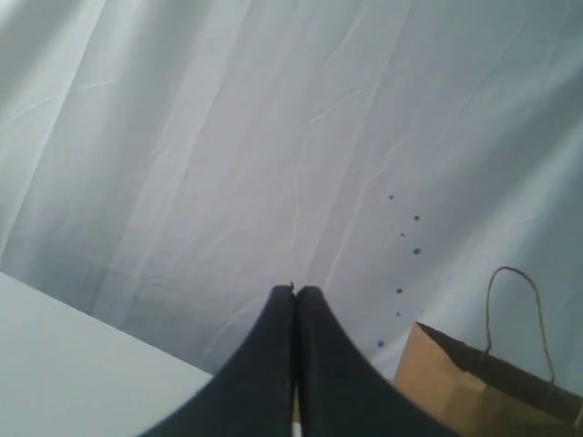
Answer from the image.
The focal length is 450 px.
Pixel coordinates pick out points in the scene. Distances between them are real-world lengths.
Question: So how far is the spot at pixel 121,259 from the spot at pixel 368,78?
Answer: roughly 21.5 in

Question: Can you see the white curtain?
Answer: yes

